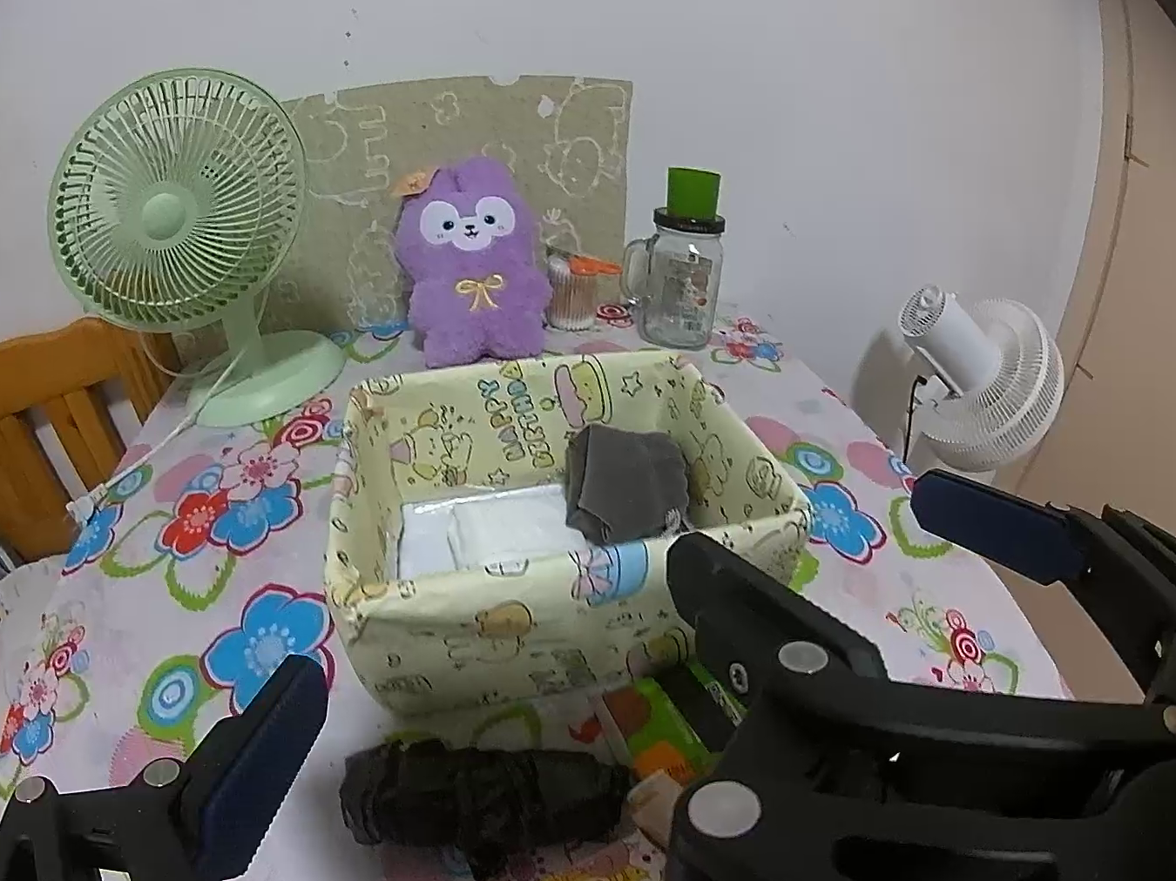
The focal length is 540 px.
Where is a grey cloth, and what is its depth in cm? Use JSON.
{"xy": [625, 480], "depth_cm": 28.3}
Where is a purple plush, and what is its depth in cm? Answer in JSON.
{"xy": [465, 237], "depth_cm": 44.9}
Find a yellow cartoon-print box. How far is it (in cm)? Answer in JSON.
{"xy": [591, 618], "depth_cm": 19.8}
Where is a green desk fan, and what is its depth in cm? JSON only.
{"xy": [179, 190], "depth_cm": 25.7}
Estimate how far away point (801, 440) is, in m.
0.408
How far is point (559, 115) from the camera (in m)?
0.461
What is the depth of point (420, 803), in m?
0.182
